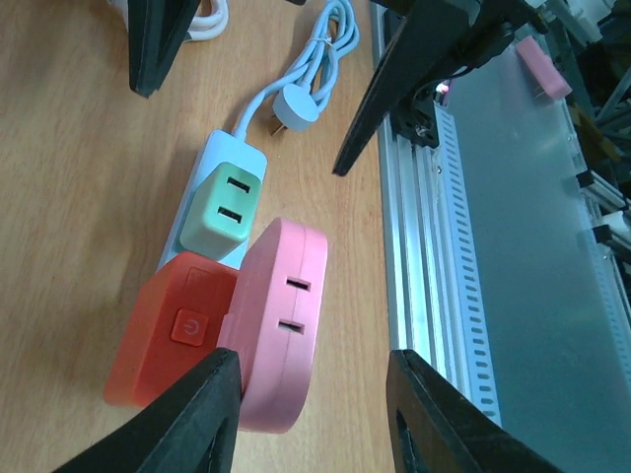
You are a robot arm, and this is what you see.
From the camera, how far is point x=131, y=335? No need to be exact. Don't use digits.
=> Seventeen centimetres.
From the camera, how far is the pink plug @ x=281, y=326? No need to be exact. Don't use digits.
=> Eleven centimetres.
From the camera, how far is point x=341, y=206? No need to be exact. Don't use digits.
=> Thirty-four centimetres.
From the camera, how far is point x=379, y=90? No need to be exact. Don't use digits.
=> Fifteen centimetres.
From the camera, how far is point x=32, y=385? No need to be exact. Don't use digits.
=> Eighteen centimetres.
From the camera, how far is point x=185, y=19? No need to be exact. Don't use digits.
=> Eighteen centimetres.
